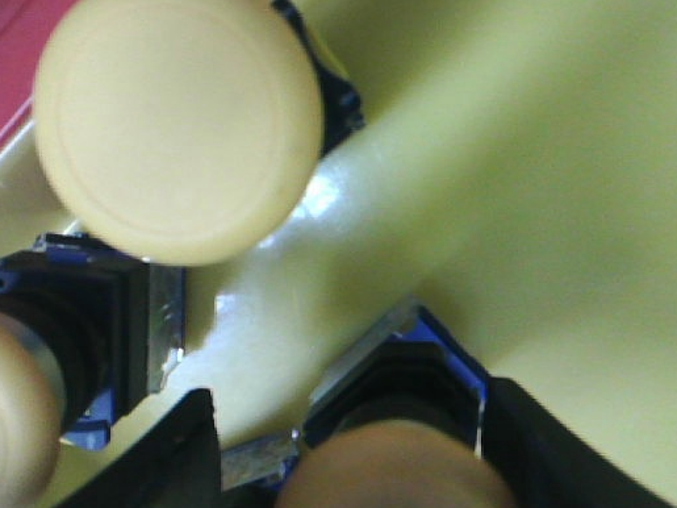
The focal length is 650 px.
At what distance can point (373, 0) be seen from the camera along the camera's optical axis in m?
0.153

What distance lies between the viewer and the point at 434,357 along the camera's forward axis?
14.1cm

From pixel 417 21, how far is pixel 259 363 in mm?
95

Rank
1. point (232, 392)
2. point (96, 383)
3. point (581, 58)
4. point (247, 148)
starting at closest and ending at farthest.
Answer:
point (247, 148) → point (96, 383) → point (581, 58) → point (232, 392)

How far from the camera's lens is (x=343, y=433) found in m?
0.103

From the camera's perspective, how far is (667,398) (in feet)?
0.540

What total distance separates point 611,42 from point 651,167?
31 mm

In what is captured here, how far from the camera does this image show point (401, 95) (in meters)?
0.156

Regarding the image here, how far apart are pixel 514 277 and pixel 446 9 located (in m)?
0.066

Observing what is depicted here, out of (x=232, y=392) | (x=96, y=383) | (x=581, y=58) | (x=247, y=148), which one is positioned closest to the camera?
(x=247, y=148)

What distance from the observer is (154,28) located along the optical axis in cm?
8.3

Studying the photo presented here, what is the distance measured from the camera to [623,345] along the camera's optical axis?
6.42 inches

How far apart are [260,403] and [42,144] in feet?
0.342

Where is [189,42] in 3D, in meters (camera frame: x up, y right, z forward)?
(0.027, -0.019, 0.084)

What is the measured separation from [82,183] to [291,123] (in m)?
0.029

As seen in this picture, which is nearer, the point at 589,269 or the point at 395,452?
the point at 395,452

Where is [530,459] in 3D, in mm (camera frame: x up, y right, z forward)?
(-28, 26, 88)

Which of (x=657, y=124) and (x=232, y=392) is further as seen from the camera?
(x=232, y=392)

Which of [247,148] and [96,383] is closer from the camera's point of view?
[247,148]

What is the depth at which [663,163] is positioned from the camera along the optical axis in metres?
0.154

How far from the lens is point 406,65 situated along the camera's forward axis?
15.5cm

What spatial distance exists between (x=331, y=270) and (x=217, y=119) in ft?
0.279

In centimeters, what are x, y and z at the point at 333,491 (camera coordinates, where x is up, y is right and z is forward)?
(-3.5, -0.1, 9.6)
